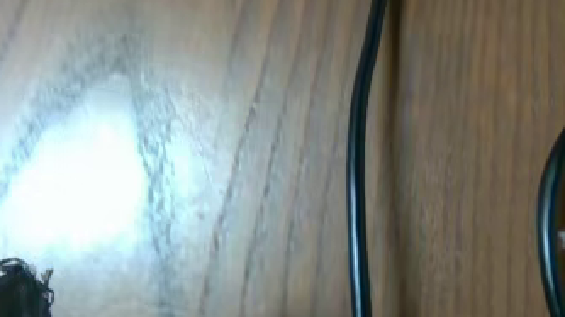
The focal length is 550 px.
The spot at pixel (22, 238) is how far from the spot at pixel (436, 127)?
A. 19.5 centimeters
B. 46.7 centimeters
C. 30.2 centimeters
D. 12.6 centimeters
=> D.
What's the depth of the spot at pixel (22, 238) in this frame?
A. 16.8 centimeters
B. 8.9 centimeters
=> A.
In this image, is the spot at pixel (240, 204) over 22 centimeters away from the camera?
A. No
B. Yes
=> A.
